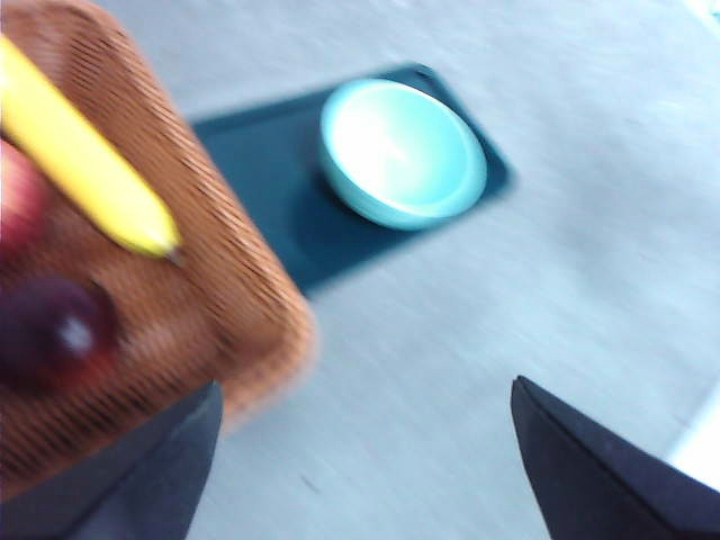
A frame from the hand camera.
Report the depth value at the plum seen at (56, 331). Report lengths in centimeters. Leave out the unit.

23.5

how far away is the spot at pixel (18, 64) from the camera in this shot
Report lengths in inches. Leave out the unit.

11.3

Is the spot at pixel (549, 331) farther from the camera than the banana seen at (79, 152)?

yes

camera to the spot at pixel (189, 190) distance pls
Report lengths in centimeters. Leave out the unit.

31.0

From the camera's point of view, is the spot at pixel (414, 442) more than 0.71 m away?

no

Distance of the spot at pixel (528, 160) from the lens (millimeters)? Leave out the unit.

511

